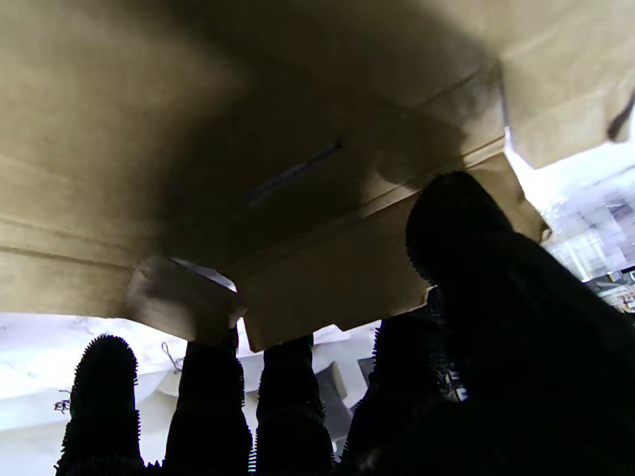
> Which is closer to the camera if you compare the point at [11, 420] and the point at [147, 166]?
point at [147, 166]
> Camera-to-point at [264, 104] range, in mm? Leave out the unit.
72
> Who's closer to the camera, the point at [216, 224] or the point at [131, 168]?
point at [131, 168]
> How far is the point at [11, 420] to the point at [37, 123], in mm? Leave out the unit.
576
> Would you say the point at [37, 123] sits under 30 mm away from the camera? Return a boolean.
False
> What's the camera's distance to the point at [138, 145], in mm? Leave out the unit.
72
